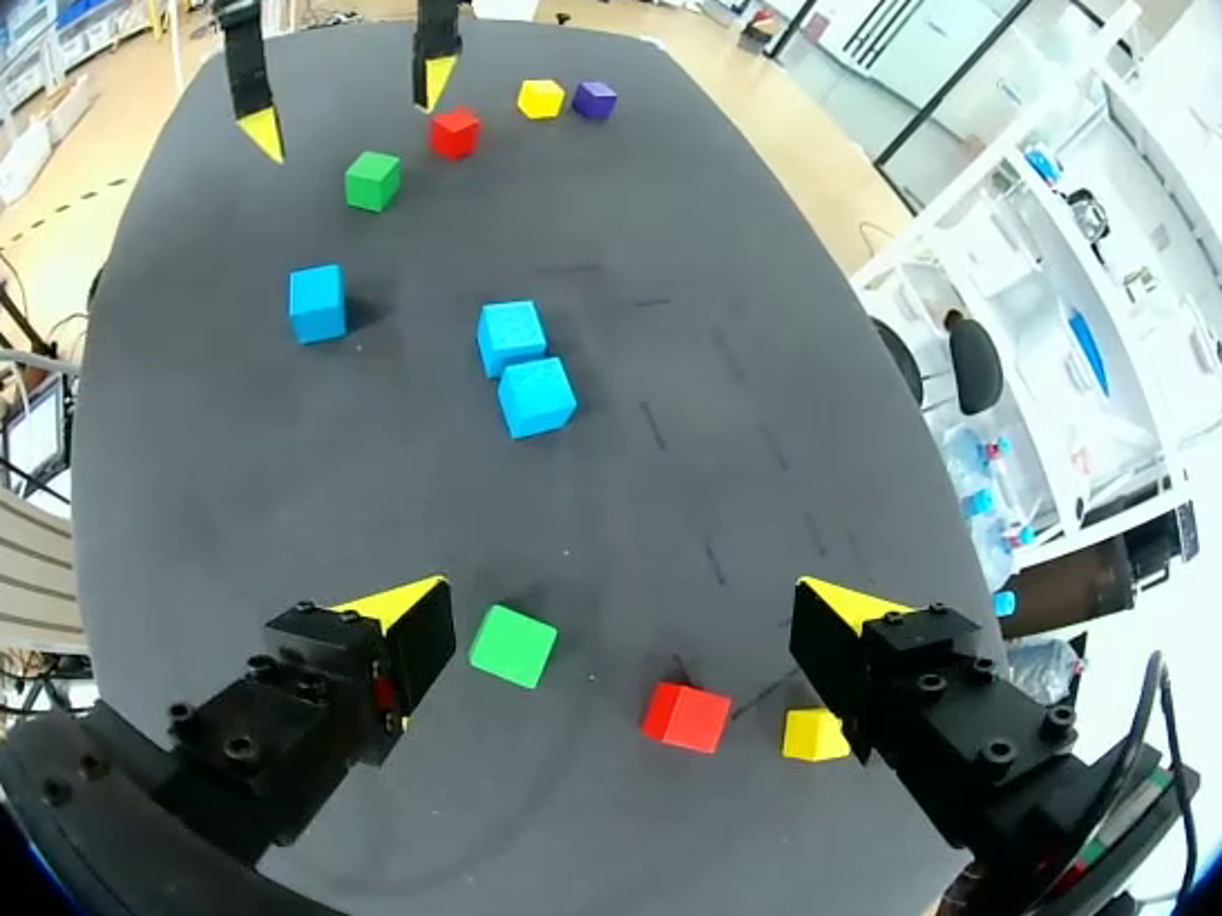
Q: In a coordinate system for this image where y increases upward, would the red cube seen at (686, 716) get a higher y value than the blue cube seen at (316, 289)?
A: no
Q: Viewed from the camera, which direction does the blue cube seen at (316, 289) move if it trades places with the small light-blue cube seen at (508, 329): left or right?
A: right
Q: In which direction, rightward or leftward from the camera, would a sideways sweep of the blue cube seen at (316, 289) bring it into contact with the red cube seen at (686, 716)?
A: rightward
